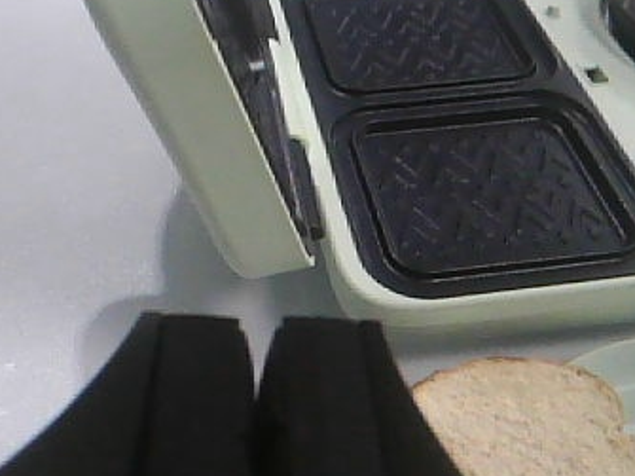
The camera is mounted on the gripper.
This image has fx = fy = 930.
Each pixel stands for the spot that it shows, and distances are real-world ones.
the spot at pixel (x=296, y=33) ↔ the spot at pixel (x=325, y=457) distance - 43.8 centimeters.
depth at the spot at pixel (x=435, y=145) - 45.3 centimeters.
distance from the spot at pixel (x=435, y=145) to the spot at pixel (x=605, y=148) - 8.0 centimeters.
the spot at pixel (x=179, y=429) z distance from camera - 9.2 centimeters.
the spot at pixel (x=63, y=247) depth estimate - 47.4 centimeters.
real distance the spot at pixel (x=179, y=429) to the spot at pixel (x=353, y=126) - 37.4 centimeters.
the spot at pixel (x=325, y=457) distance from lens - 8.8 centimeters.
